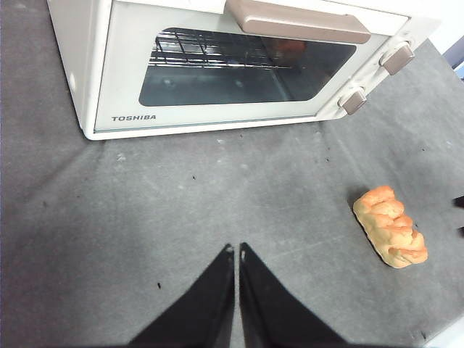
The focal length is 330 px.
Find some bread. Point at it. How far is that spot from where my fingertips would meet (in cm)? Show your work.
Where the fingertips would meet: pixel (237, 240), depth ≈ 13.3 cm
Bread: pixel (389, 226), depth ≈ 41.2 cm
Forward = object depth - fingertip depth = 41.2 - 13.3 = 27.9 cm
Right of the fingertips ≈ 18.9 cm
Down from the fingertips ≈ 3.8 cm
Straight-line distance = √(forward² + right² + down²) = √(27.9² + 18.9² + 3.8²) = 33.9 cm
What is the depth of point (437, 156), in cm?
63.1
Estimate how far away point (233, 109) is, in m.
0.363
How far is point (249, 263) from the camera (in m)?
0.100
